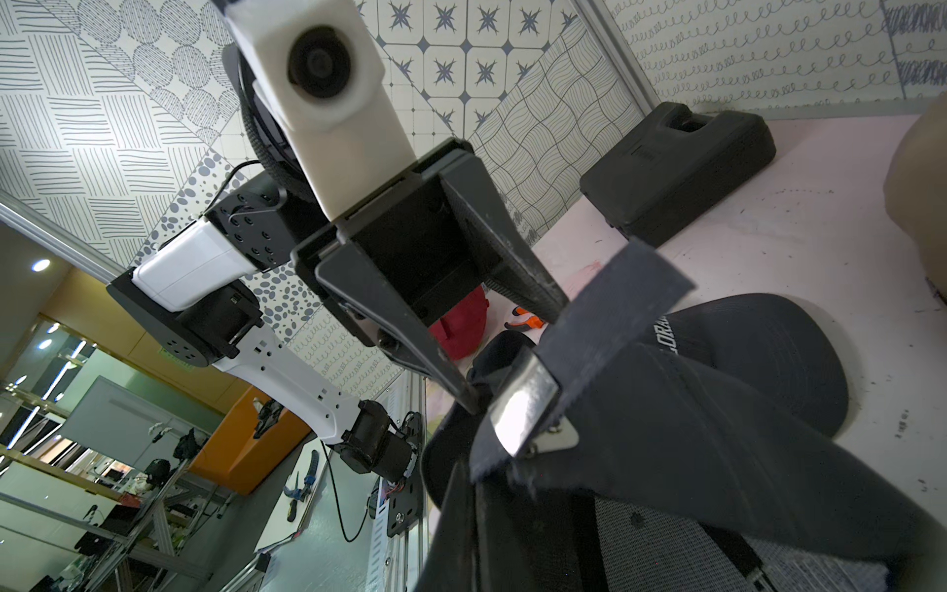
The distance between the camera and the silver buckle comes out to 3.1in.
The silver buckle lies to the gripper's right.
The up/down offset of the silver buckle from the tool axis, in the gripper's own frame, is 1.1in up.
